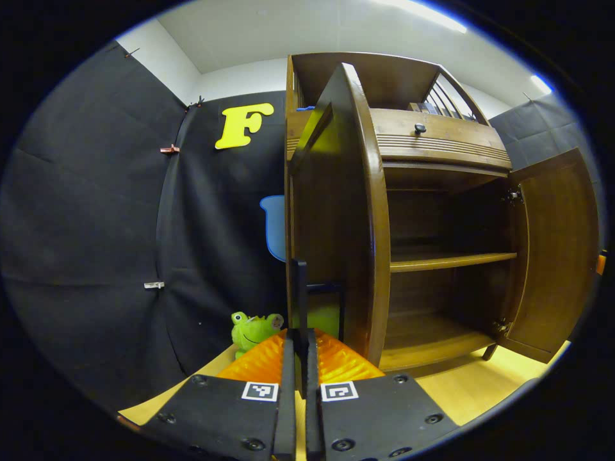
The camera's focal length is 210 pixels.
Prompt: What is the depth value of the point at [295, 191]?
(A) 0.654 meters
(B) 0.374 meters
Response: B

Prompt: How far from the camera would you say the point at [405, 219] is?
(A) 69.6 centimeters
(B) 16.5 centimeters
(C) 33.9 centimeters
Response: A

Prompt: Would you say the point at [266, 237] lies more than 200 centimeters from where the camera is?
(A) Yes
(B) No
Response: B

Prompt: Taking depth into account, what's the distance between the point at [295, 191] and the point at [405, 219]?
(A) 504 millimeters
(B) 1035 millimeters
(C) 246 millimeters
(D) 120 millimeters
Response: A

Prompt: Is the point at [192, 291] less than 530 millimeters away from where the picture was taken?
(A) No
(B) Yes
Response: A

